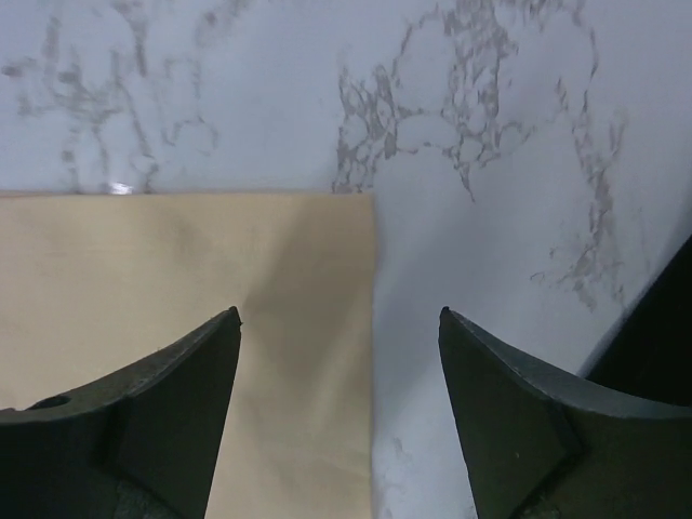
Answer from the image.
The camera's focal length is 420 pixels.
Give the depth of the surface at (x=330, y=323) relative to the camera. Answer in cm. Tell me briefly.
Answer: It's 16.6 cm away.
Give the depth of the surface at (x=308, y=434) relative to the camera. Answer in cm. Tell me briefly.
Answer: It's 17.3 cm away.
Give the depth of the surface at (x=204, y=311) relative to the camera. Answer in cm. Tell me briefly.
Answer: It's 16.0 cm away.
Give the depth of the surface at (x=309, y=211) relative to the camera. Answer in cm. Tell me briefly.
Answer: It's 15.8 cm away.
